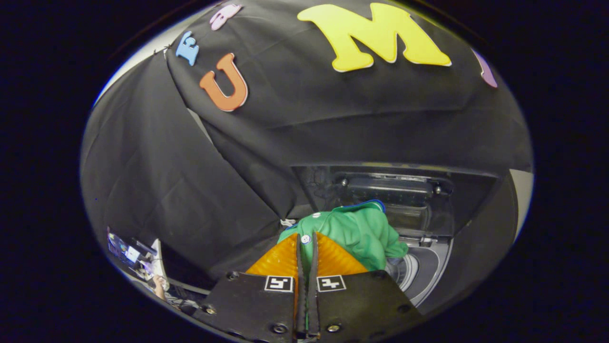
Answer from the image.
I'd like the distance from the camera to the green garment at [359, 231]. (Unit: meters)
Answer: 0.135 meters.
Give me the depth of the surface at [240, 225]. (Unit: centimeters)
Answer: 104.3 centimeters.
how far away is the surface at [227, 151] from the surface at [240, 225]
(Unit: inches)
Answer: 25.8 inches.
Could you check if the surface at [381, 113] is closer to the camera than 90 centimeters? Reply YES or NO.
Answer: YES.
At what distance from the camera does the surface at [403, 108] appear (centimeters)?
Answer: 36.0 centimeters.
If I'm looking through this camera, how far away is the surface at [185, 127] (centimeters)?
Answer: 58.3 centimeters.
